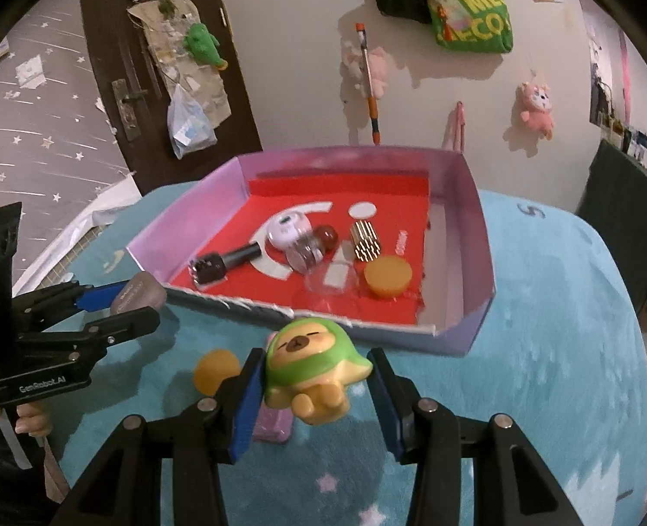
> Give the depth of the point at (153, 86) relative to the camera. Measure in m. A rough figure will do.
0.70
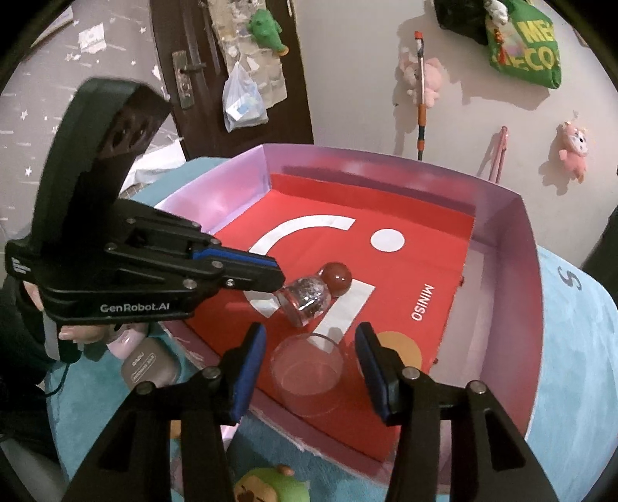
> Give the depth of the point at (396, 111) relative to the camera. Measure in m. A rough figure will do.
0.91
